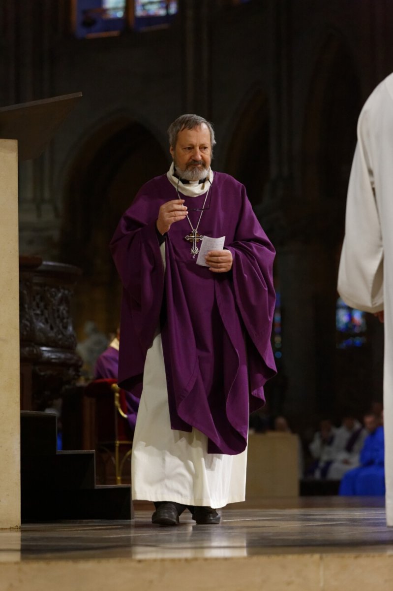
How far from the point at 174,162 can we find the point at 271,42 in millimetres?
14327

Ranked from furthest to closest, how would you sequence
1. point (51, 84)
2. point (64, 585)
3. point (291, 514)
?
point (51, 84) → point (291, 514) → point (64, 585)

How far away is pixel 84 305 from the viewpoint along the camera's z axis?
73.7 feet

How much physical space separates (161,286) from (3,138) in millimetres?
914

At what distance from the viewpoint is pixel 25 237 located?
20016 mm

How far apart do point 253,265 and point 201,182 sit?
496 millimetres

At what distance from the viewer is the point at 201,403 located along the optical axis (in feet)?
13.6

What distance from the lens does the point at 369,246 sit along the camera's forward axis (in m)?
3.12

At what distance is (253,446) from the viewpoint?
435 inches

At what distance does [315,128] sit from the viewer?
1778 centimetres

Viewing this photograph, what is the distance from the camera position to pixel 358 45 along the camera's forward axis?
1662 cm

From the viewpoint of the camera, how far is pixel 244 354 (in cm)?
433

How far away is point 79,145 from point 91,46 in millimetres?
2086

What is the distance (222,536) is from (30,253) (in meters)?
17.0

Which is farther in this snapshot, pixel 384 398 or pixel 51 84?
pixel 51 84

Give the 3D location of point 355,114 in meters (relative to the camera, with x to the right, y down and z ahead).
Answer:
(3.02, -3.42, 18.69)

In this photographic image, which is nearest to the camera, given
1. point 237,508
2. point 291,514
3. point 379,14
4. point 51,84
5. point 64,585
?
point 64,585

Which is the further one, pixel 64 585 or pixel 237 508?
pixel 237 508

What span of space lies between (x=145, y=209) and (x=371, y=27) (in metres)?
13.1

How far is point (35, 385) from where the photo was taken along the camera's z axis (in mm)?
7945

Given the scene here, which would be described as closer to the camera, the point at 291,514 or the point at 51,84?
the point at 291,514

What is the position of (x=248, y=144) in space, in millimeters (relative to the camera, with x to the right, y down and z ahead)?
(1045, -3022, 19734)

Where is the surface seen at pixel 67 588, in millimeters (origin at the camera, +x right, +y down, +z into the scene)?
(-308, 698, 2350)
